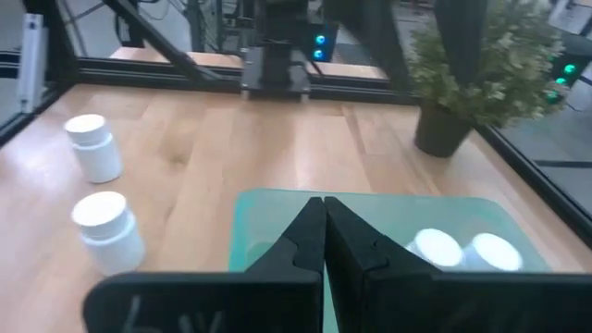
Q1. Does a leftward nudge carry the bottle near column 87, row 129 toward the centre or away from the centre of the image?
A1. away from the centre

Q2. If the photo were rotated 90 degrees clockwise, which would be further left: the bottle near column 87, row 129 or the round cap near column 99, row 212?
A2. the round cap

